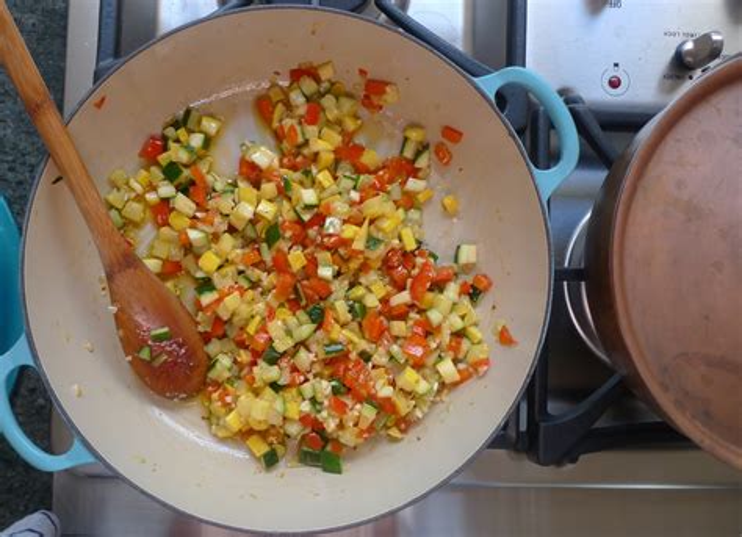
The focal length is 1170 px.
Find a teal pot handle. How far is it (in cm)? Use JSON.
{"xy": [556, 119], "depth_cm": 74.1}
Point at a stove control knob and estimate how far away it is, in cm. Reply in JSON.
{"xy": [700, 50], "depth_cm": 78.7}
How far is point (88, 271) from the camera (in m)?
0.780
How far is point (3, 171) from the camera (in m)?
0.895
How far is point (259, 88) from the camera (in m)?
0.809
